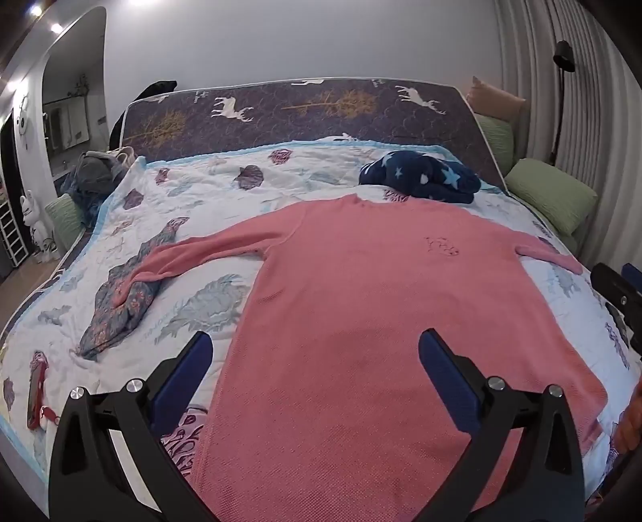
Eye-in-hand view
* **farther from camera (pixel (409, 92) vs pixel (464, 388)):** Pixel (409, 92)
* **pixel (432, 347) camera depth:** 9.4 centimetres
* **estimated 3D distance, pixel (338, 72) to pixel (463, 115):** 76.0 centimetres
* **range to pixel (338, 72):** 114.1 centimetres
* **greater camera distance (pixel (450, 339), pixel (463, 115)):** Pixel (463, 115)
